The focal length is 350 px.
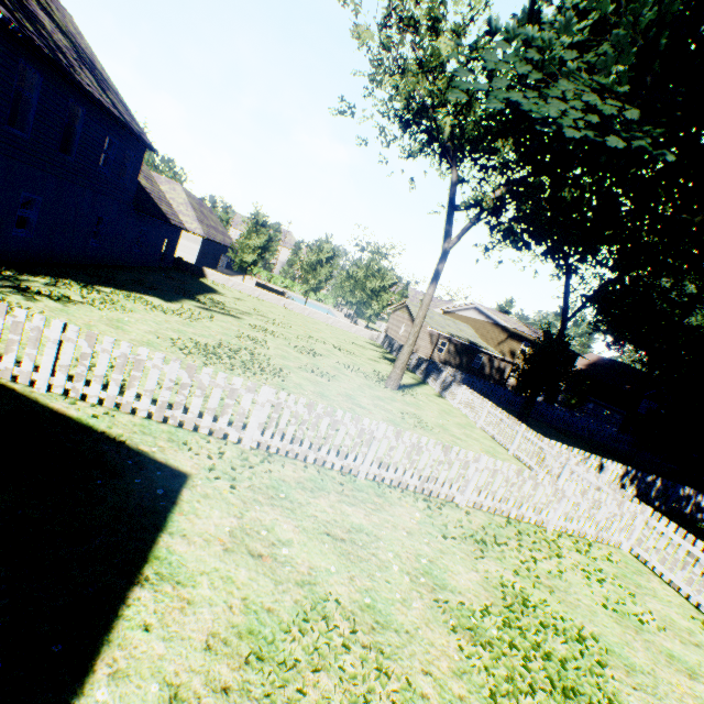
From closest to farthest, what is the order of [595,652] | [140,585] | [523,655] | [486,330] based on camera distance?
[140,585], [523,655], [595,652], [486,330]

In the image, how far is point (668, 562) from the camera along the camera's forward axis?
9461 mm

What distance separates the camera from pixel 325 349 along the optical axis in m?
20.6

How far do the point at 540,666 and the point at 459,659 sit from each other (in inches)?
50.3

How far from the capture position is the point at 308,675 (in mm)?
3342

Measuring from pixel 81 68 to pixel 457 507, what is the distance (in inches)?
823

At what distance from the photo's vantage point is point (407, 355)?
16781 millimetres

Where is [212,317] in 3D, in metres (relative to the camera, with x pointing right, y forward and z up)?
(-6.67, 16.88, 1.66)

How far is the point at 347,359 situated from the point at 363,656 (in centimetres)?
1683

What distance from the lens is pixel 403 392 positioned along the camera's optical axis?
1720 cm

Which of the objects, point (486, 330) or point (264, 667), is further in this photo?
point (486, 330)

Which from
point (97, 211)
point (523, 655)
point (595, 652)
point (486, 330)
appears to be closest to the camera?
point (523, 655)

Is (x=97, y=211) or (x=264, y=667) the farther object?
(x=97, y=211)

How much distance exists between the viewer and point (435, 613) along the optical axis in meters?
4.67

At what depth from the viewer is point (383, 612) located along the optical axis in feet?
14.3

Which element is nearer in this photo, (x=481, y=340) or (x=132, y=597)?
(x=132, y=597)

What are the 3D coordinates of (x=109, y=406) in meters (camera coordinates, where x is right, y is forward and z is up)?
(-4.30, 6.24, -0.96)

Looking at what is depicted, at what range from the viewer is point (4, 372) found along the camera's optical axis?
5852 millimetres

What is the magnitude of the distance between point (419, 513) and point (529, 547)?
101 inches

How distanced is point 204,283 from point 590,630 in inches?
1158

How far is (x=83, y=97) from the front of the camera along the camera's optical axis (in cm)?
1362

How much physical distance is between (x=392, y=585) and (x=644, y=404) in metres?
66.1

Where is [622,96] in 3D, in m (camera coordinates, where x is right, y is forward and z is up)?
(7.95, 10.36, 7.53)
